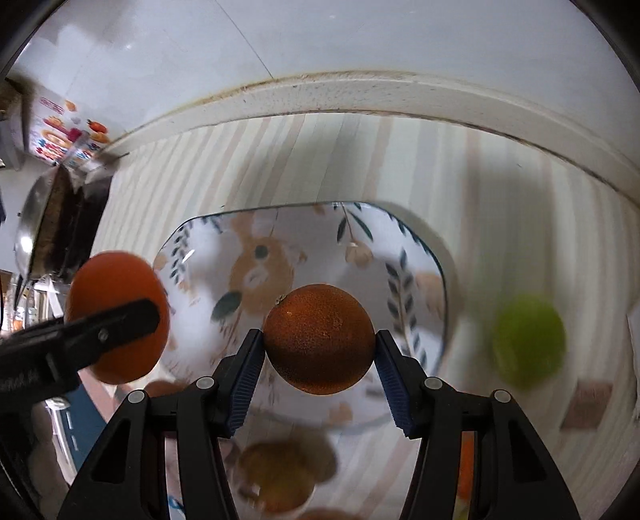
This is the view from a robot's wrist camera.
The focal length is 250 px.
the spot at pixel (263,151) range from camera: 241 mm
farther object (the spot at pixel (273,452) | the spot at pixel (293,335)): The spot at pixel (273,452)
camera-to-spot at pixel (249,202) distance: 233 mm
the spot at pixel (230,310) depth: 208 mm
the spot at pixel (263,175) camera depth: 234 mm
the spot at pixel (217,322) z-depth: 210 mm
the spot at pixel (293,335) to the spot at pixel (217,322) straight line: 140 mm
